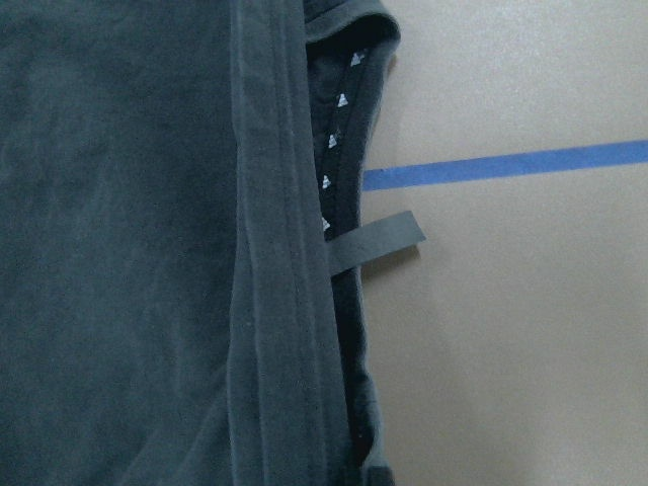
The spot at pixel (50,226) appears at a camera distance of 23.8 cm.
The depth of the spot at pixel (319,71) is 22.3 cm.
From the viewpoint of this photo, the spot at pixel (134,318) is 22.1 cm away.
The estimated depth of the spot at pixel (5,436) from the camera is 22.5 cm.
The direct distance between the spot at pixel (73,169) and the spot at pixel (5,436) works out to 13.4 cm.
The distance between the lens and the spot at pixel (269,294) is 15.4 cm.
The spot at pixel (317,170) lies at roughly 21.4 cm from the camera.
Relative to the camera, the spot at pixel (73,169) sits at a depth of 23.8 cm.
